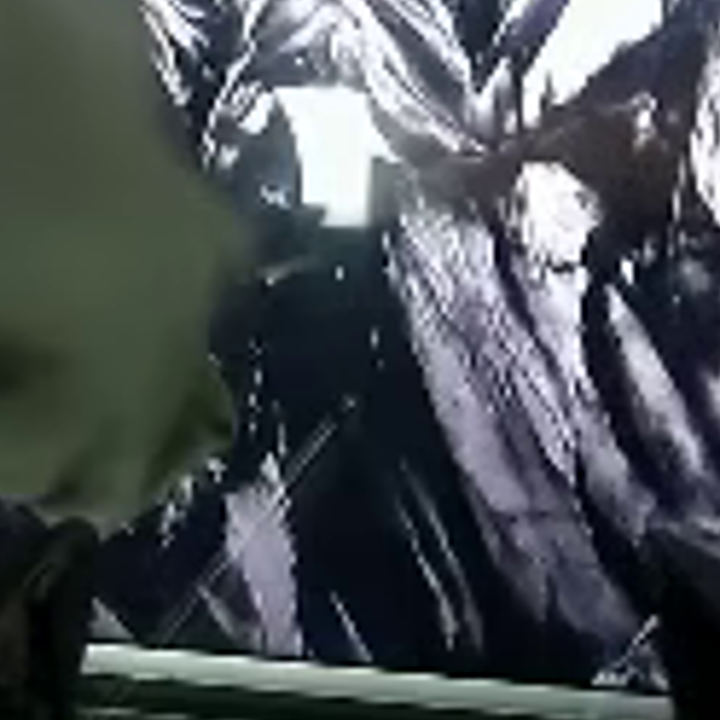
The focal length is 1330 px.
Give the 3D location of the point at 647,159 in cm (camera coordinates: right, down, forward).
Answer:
(9.1, -6.3, 42.4)

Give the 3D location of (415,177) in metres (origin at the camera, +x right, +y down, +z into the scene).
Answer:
(0.018, -0.060, 0.441)

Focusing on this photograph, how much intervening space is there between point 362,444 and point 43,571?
1.068 feet

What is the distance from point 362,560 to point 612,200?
6.17 inches

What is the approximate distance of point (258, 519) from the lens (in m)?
0.487

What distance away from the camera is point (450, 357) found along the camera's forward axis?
1.490ft

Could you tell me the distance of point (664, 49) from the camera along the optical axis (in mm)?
415

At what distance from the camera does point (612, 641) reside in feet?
1.542

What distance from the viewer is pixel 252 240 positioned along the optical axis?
0.459m

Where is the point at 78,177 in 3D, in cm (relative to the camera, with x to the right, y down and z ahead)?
(-9.9, -6.4, 46.5)

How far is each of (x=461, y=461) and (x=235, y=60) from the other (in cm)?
15.7

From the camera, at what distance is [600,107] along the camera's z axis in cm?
42.3

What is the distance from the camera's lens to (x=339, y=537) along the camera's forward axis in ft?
1.580

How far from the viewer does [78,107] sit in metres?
0.459

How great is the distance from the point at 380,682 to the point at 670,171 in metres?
0.213

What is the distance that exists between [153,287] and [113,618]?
135mm

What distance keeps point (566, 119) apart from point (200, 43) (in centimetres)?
12.4

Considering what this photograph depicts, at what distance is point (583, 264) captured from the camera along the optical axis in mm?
437
